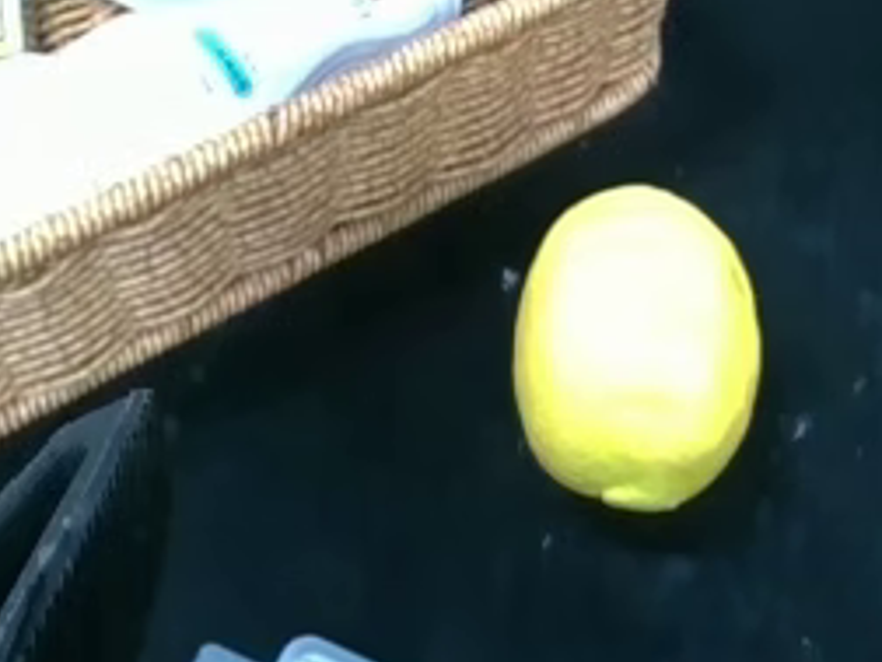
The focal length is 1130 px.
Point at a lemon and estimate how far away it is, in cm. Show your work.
Pixel: (638, 313)
Edge pixels: (637, 187), (637, 509)
Span in pixels = 509 - 187 = 322 px
Physical span ~ 7.8 cm
Depth = focal length * physical span / span in pixels = 1130 * 7.8 / 322 = 27.4 cm
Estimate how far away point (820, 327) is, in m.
0.323
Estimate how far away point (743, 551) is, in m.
0.296
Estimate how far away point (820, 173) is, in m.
0.345
